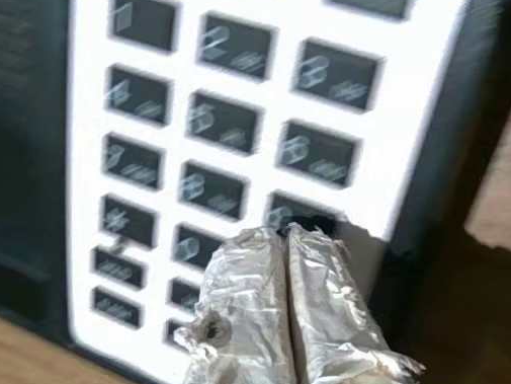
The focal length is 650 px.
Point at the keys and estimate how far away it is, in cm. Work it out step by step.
Location: (223, 112)
Opposite edges: (188, 112), (254, 133)
Apparent size = sqrt((254 - 188)^2 + (133 - 112)^2) = 69 px
Physical size ≈ 1.5 cm
Depth = focal length * physical size / apparent size = 650 * 1.5 / 69 = 14.1 cm
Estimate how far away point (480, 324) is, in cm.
16.2
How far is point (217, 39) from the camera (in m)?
0.13
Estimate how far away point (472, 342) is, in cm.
16.5
